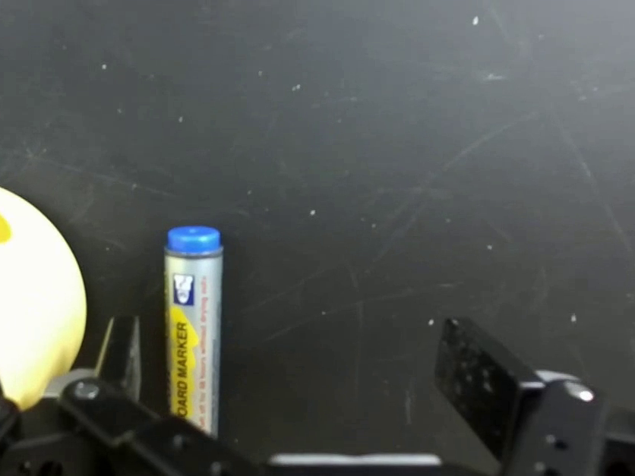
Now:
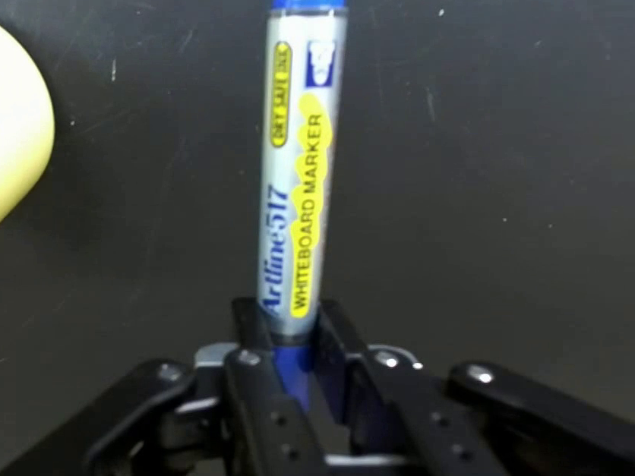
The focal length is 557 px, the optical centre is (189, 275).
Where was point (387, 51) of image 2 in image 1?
[370, 347]
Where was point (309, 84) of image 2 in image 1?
moved
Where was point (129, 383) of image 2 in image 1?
on the gripper
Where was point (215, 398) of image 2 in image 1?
on the gripper
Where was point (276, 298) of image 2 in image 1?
moved
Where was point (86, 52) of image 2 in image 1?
hidden
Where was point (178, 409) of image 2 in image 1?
on the gripper
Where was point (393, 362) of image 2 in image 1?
on the gripper
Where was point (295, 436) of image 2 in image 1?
on the gripper
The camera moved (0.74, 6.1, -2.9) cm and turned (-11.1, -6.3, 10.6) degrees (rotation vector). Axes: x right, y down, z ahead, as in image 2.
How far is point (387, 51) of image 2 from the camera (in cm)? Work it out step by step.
Match in image 1: (370, 347)
Lens distortion: small
Corrected for the turn = (370, 347) rotated by (11.1, 6.3, -10.6) degrees = (441, 198)
Disparity in y = 198 - 51 = 147 px
Pixels from centre = 198 - 275 = -77 px
Depth = (focal length × move down - pixels from centre × move ahead) / disparity = (557 × 6.1 - (-77) × (-2.9)) / 147 = (3397.7 - 223.3) / 147 = 3174.4 / 147 = 21.6 cm
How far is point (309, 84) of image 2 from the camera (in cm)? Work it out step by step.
Match in image 1: it moved, so can't triangulate
Estimated depth ≈ 12.8 cm
